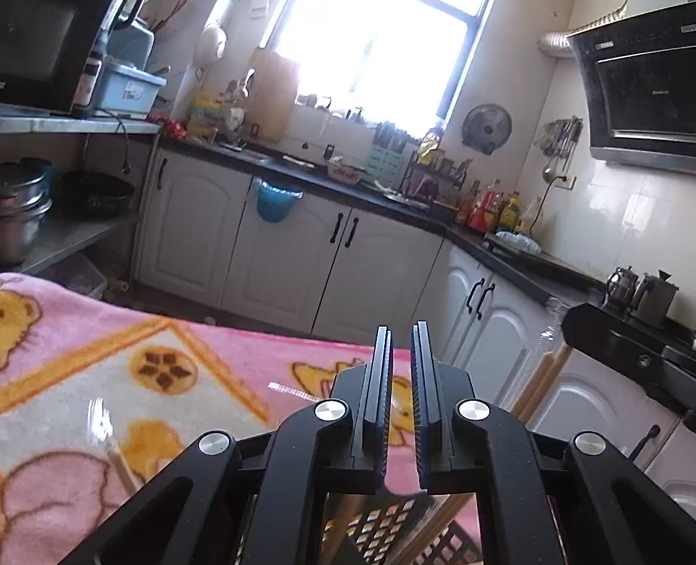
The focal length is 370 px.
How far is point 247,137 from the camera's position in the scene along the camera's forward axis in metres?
1.76

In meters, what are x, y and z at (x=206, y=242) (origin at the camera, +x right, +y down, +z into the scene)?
(-0.582, -0.154, 1.443)

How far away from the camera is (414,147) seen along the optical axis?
191.8 centimetres

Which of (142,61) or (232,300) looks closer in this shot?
(142,61)

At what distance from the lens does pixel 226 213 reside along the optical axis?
4.609ft

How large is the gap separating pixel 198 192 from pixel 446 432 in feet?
4.86

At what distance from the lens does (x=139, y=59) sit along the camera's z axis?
1092mm

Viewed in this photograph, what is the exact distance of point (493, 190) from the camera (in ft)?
5.53

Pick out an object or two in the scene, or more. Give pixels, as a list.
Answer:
- blanket (65,379)
- chopsticks (540,383)
- clear-wrapped utensil (117,462)

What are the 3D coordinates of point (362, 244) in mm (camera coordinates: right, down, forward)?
(57, -155, 1499)

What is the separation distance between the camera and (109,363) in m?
0.38

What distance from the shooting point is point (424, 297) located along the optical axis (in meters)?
1.58

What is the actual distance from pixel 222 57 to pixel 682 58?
2055mm

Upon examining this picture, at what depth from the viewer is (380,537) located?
0.22 m

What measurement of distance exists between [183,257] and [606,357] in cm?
156.5

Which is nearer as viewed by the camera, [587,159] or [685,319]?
[685,319]

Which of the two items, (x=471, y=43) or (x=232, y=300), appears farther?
(x=471, y=43)

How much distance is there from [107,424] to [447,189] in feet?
6.21
